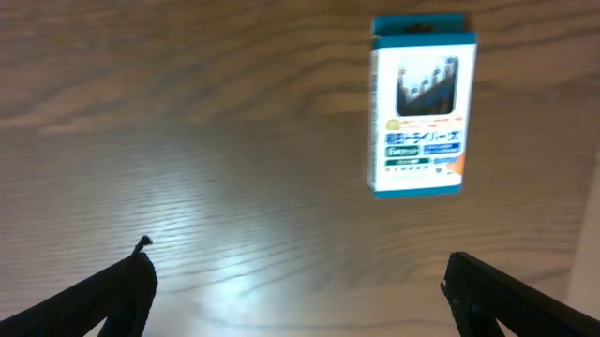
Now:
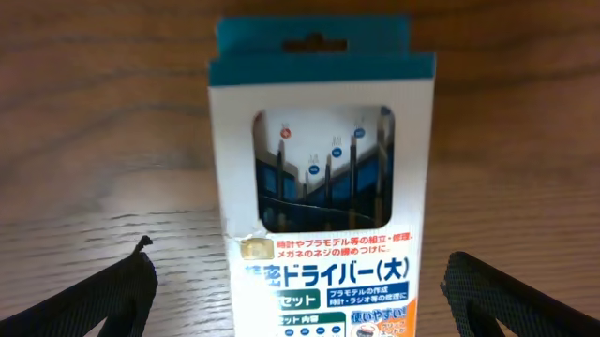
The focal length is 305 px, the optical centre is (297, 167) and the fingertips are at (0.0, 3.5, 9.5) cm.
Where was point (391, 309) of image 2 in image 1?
[452, 157]
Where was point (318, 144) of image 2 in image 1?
[417, 77]
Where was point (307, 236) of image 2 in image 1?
[416, 118]
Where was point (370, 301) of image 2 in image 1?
[443, 152]
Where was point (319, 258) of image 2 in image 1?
[421, 129]
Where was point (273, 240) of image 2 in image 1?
[401, 120]
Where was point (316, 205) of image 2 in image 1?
[417, 105]
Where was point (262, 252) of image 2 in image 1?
[395, 126]
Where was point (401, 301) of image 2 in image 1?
[457, 153]
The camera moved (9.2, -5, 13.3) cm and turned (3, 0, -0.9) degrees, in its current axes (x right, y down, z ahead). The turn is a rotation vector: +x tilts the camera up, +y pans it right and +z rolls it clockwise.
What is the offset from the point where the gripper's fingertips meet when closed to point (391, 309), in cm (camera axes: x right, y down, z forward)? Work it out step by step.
Match in image 1: (452, 157)
Lens distortion: small
Corrected for the turn = (452, 157) rotated by (-3, 0, 0.9) degrees = (452, 175)
Shift in y = 175 - 309 = -134 px
Pixels from centre = 175 - 167 = 8 px
Depth = (focal length · move down - pixels from centre · move ahead) / shift = (305 · (-5) - 8 · 13.3) / (-134) = (-1525 - 106.4) / (-134) = -1631.4 / (-134) = 12.2 cm
Right of the camera = (x - centre x) · depth / focal length = (391 - 297) · 12.2 / 305 = 3.8 cm
Down from the camera = (y - centre y) · depth / focal length = (309 - 167) · 12.2 / 305 = 5.7 cm
Offset = (right, down, depth) - fingertips = (3.8, 5.7, 12.2) - (0.0, 3.5, 9.5) = (3.8, 2.2, 2.7) cm
Would closing now pinch that exact spot? no
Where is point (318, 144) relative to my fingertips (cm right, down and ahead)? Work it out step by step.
Match in image 1: (417, 77)
Lens distortion: small
Corrected for the turn = (417, 77) rotated by (-3, 0, 0.9) degrees = (417, 96)
Shift in x = 417 - 318 = 99 px
Pixels from centre = 417 - 297 = 120 px
Depth = (focal length · move right - pixels from centre · move ahead) / shift = (305 · 9.2 - 120 · 13.3) / 99 = (2806 - 1596) / 99 = 1210 / 99 = 12.2 cm
Right of the camera = (x - centre x) · depth / focal length = (318 - 297) · 12.2 / 305 = 0.8 cm
Down from the camera = (y - centre y) · depth / focal length = (144 - 167) · 12.2 / 305 = -0.9 cm
Offset = (right, down, depth) - fingertips = (0.8, -0.9, 12.2) - (0.0, 3.5, 9.5) = (0.8, -4.4, 2.7) cm
Would closing now pinch that exact spot? no
